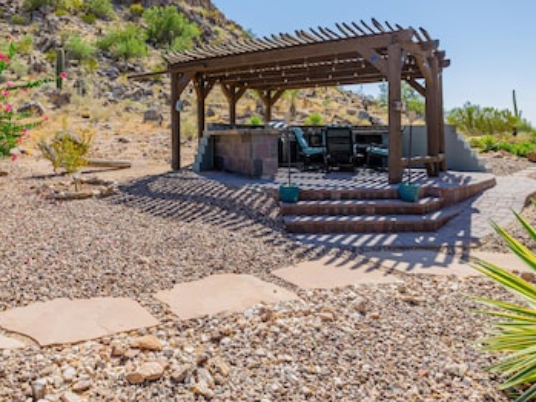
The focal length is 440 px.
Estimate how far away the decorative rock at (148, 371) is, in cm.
220.5
